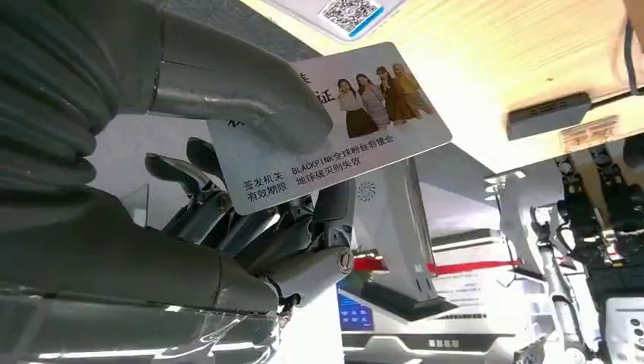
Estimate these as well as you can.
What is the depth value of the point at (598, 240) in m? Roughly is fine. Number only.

1.6

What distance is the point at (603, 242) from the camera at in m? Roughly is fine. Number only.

1.6

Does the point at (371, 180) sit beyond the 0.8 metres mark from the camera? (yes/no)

Yes.

